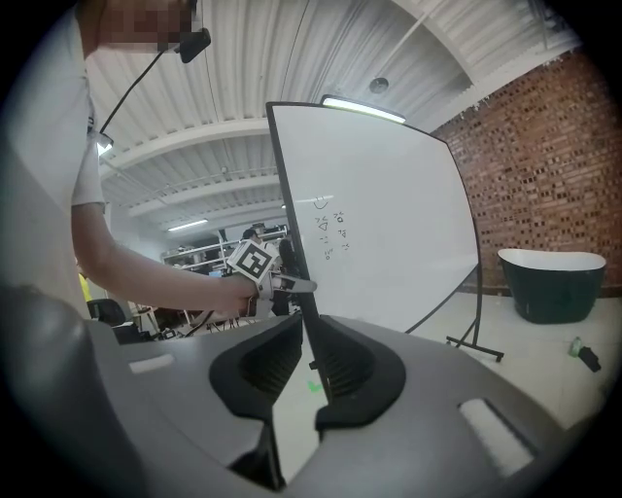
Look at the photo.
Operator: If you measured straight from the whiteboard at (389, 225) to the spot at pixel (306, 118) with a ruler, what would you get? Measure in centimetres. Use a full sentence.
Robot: Going straight from the whiteboard at (389, 225) to the spot at pixel (306, 118) covers 44.6 centimetres.
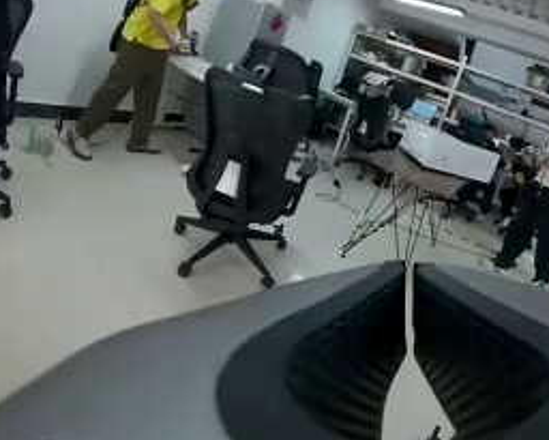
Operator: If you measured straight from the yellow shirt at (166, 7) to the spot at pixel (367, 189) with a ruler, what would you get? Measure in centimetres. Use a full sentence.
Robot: Going straight from the yellow shirt at (166, 7) to the spot at pixel (367, 189) covers 255.1 centimetres.
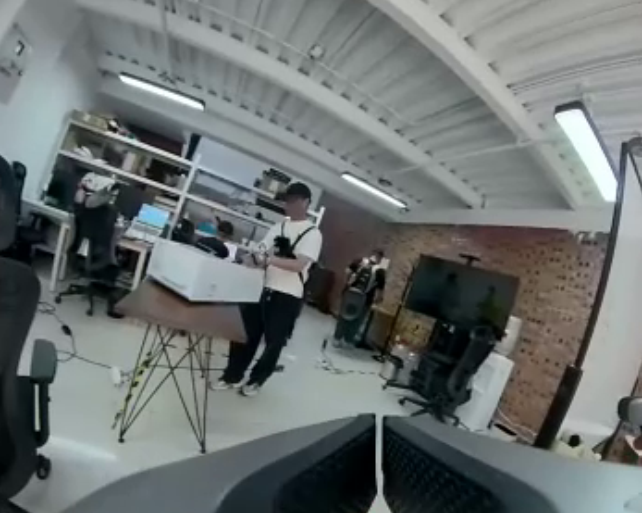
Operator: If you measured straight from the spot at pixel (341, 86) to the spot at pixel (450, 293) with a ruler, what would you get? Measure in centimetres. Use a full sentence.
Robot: Going straight from the spot at pixel (341, 86) to the spot at pixel (450, 293) covers 251.2 centimetres.
